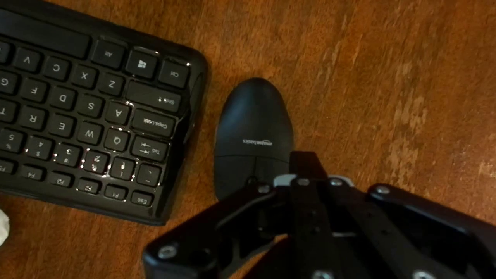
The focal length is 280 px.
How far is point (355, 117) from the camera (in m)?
0.25
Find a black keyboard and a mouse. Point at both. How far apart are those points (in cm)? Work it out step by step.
Black keyboard: at (102, 83), depth ~ 20.2 cm
Mouse: at (254, 135), depth ~ 20.7 cm
Offset across the image ~ 11.4 cm
Depth offset = 20.7 - 20.2 = 0.5 cm
Distance = sqrt(offset across the image**2 + depth offset**2) = sqrt(11.4**2 + 0.5**2) = 11.4 cm
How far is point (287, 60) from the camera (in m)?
0.24
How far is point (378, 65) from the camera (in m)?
0.25
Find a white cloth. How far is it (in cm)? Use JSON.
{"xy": [4, 219], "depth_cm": 20.9}
